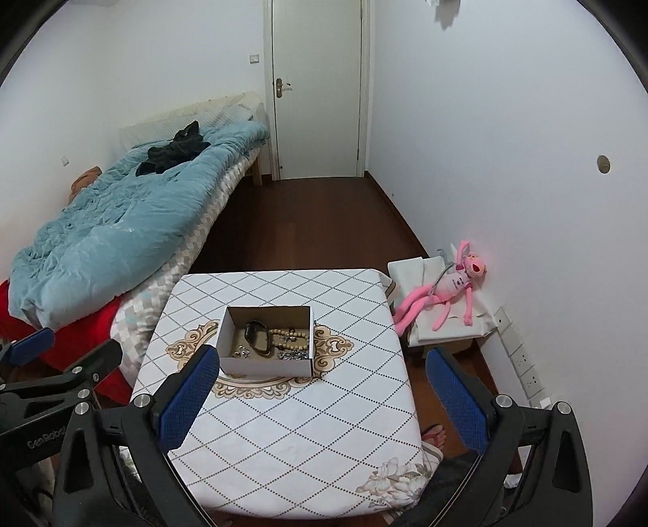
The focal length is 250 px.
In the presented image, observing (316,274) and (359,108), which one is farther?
(359,108)

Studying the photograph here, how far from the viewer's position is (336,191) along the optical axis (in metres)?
2.120

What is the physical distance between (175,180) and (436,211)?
124.5cm

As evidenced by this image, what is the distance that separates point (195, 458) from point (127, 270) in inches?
18.86

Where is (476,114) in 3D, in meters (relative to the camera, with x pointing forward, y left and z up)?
(0.666, -0.585, 0.612)

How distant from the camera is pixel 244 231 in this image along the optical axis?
163.3cm

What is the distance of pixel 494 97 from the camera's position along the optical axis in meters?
0.539

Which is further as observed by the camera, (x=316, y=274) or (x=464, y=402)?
(x=316, y=274)

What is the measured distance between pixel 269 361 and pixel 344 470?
0.728ft

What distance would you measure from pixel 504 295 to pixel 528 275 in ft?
0.455

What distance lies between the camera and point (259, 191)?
7.054 feet

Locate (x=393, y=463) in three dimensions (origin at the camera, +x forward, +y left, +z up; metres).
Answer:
(0.306, -0.115, -0.303)

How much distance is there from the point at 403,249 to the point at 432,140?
0.684 meters

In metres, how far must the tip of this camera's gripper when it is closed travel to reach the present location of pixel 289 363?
0.293

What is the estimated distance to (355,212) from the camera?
1830 millimetres

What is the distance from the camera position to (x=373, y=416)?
1.228 feet

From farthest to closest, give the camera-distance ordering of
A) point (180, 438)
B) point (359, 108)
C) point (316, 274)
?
point (359, 108), point (316, 274), point (180, 438)

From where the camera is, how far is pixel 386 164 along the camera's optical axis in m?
1.778

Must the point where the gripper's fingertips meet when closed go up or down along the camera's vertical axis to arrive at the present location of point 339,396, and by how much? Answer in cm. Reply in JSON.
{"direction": "down", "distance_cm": 17.7}

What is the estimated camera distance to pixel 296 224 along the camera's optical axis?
168.6 cm

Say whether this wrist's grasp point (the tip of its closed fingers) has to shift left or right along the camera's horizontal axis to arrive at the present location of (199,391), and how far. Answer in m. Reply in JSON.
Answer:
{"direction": "left", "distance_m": 0.050}

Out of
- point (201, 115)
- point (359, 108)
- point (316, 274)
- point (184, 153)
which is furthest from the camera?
point (359, 108)

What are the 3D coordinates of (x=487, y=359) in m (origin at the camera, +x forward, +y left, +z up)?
(0.774, -0.640, -0.324)

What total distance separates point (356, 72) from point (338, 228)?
1.466 m

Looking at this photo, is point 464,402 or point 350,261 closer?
point 464,402

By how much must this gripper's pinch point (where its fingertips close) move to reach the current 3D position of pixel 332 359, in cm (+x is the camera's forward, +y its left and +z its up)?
(33.4, -1.9, -12.5)

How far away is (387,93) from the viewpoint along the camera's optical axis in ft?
4.692
